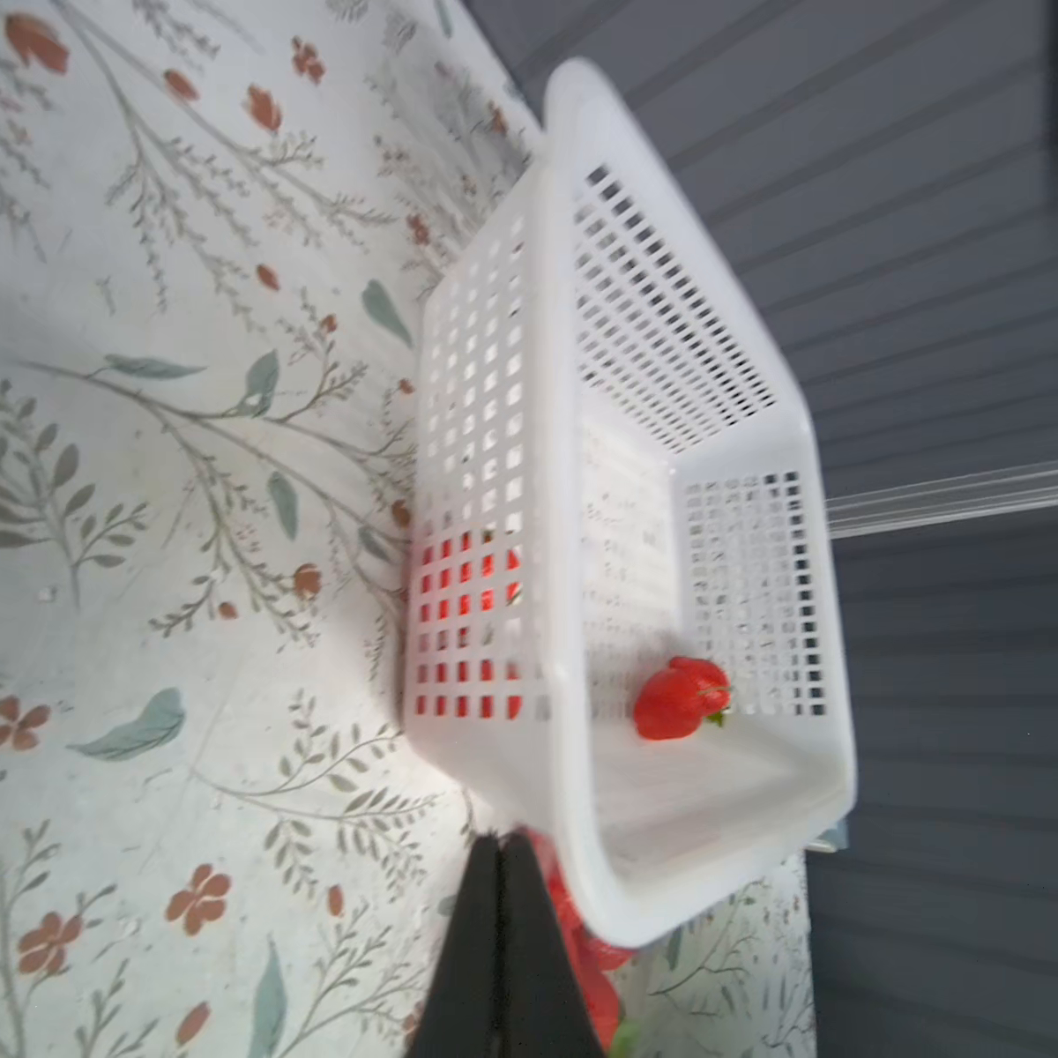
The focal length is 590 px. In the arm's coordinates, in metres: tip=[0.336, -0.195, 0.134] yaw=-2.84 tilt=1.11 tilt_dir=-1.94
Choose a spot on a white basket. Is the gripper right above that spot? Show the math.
White basket: pixel (636, 548)
Going straight down, the gripper lands at: (165, 809)
Gap right in the picture ≈ 0.290 m
Gap up in the picture ≈ 0.133 m
Picture right, in the arm's axes = (cos(yaw), sin(yaw)) = (cos(-2.84), sin(-2.84)) = (-0.955, -0.297)
Picture up, in the arm's axes = (-sin(yaw), cos(yaw)) = (0.297, -0.955)
Move = gap right × picture right + gap up × picture up = 0.290 × (-0.955, -0.297) + 0.133 × (0.297, -0.955) = (-0.237, -0.213) m
Target = tip + move = (0.336, -0.195) + (-0.237, -0.213) = (0.099, -0.408) m
Length of the move = √((-0.237)² + (-0.213)²) = 0.319 m
Lined up (within 0.02 m)? 0.319 ≥ 0.02, so no
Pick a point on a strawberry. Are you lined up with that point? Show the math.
Strawberry: pixel (666, 711)
Going straight down, the gripper lands at: (165, 809)
Gap right in the picture ≈ 0.272 m
Gap up in the picture ≈ 0.030 m
Picture right, in the arm's axes = (cos(yaw), sin(yaw)) = (cos(-2.84), sin(-2.84)) = (-0.955, -0.297)
Picture up, in the arm's axes = (-sin(yaw), cos(yaw)) = (0.297, -0.955)
Move = gap right × picture right + gap up × picture up = 0.272 × (-0.955, -0.297) + 0.030 × (0.297, -0.955) = (-0.251, -0.109) m
Target = tip + move = (0.336, -0.195) + (-0.251, -0.109) = (0.085, -0.304) m
Length of the move = √((-0.251)² + (-0.109)²) = 0.274 m
Lined up (within 0.02 m)? 0.274 ≥ 0.02, so no
